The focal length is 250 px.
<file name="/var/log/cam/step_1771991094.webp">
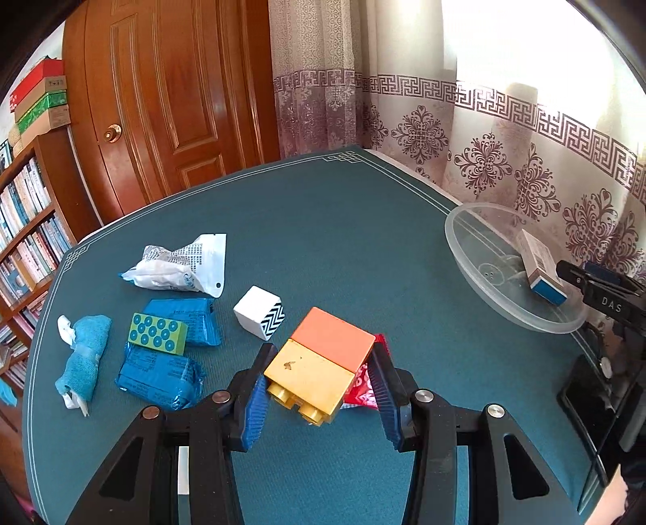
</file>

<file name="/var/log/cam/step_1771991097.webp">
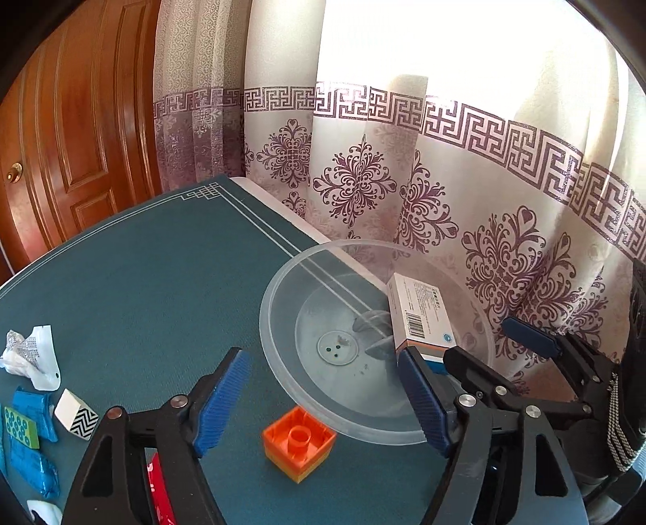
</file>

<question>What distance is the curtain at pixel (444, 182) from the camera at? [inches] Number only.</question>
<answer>9.0</answer>
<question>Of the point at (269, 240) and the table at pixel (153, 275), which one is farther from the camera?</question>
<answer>point at (269, 240)</answer>
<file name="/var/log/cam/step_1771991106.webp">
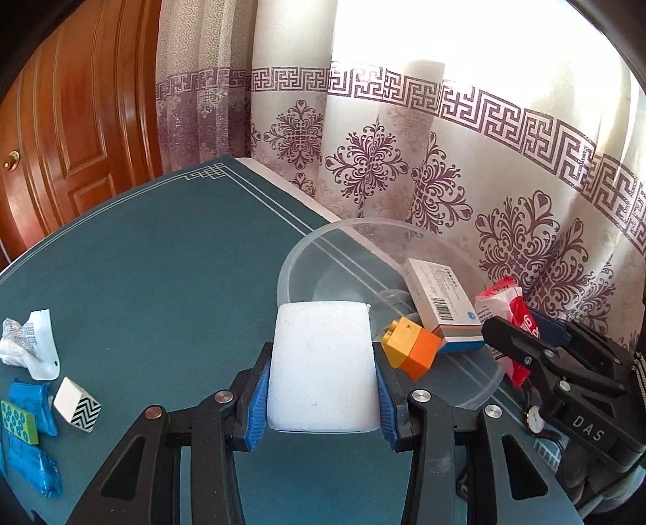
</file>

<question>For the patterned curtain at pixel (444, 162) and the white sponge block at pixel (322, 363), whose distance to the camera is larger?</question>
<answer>patterned curtain</answer>
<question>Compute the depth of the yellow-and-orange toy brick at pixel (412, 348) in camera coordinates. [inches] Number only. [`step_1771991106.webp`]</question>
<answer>6.8</answer>
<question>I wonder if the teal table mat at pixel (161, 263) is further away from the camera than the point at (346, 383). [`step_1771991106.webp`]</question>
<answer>yes</answer>
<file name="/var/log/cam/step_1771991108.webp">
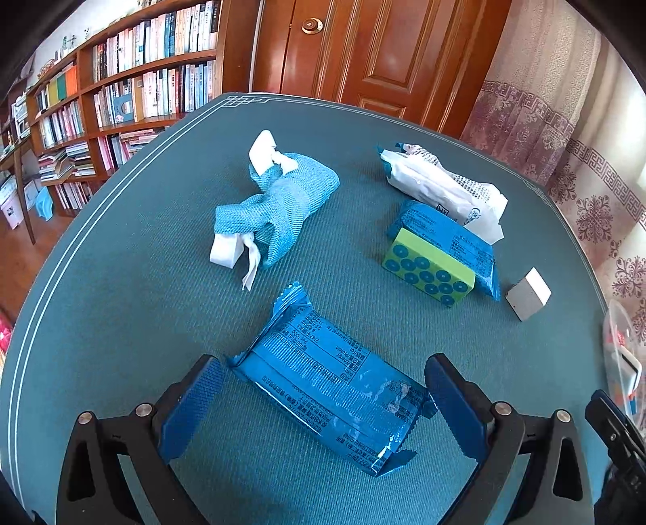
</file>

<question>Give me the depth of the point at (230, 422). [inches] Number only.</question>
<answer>4.0</answer>
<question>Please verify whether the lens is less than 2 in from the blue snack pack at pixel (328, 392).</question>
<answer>no</answer>
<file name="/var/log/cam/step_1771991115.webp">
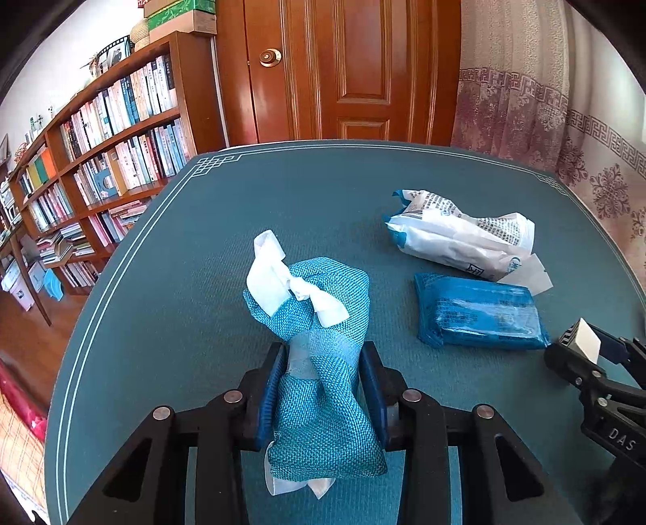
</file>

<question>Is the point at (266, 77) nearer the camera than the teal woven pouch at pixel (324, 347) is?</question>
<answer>no</answer>
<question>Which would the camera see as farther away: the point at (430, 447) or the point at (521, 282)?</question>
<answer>point at (521, 282)</answer>
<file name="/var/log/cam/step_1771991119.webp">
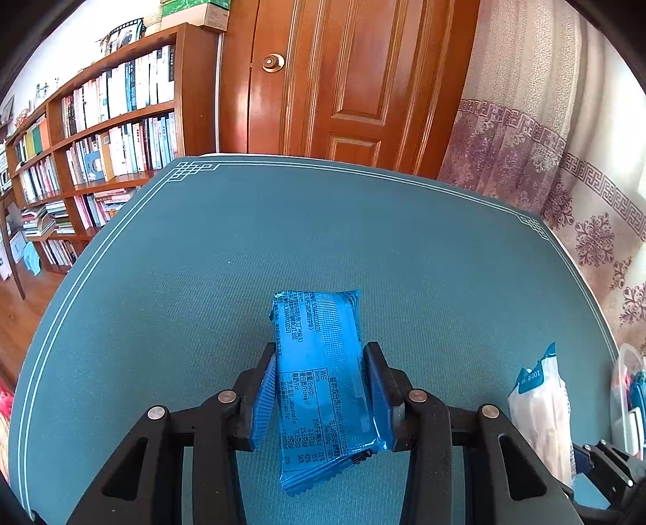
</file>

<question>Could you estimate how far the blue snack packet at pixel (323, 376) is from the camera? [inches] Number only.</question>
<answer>4.0</answer>
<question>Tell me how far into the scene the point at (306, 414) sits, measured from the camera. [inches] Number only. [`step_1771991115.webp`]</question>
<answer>3.0</answer>
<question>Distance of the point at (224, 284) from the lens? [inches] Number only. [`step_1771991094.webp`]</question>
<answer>10.2</answer>
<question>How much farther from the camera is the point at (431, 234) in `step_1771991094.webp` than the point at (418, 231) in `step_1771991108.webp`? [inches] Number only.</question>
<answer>5.4</answer>
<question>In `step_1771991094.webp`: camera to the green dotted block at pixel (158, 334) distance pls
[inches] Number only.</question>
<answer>7.0</answer>
